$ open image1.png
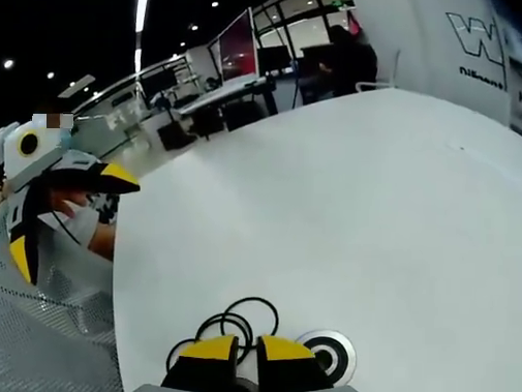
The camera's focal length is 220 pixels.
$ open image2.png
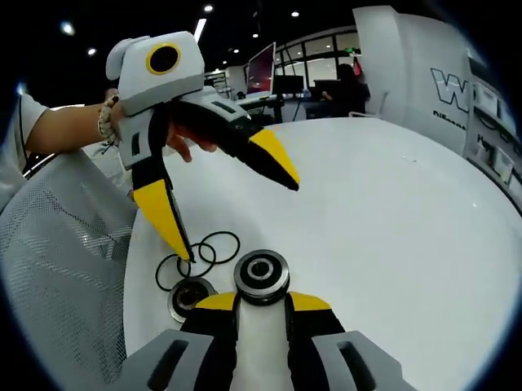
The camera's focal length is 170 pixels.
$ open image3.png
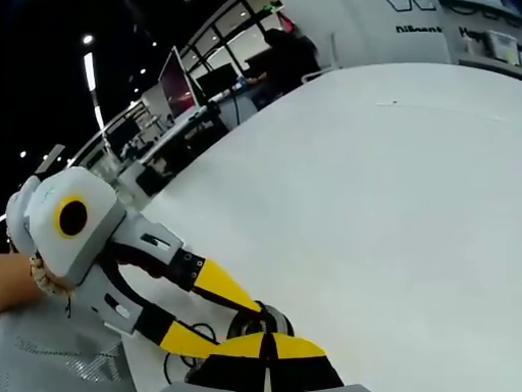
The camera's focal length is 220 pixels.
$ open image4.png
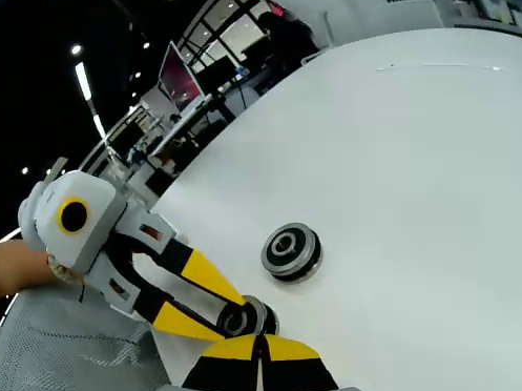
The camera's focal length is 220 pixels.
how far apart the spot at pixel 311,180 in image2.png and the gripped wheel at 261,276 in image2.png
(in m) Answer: Roughly 0.171 metres
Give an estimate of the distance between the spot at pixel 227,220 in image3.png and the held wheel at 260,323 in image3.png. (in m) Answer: Roughly 0.165 metres
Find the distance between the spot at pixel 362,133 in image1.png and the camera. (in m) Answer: Roughly 0.365 metres
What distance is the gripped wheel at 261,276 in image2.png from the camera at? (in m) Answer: Roughly 0.120 metres
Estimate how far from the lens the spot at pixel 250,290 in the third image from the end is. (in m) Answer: Roughly 0.110 metres
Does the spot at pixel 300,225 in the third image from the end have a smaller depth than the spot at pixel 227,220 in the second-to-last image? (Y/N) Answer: Y
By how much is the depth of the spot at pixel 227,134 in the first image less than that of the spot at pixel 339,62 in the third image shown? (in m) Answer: 0.940 metres
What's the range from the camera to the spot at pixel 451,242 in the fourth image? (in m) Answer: Roughly 0.094 metres
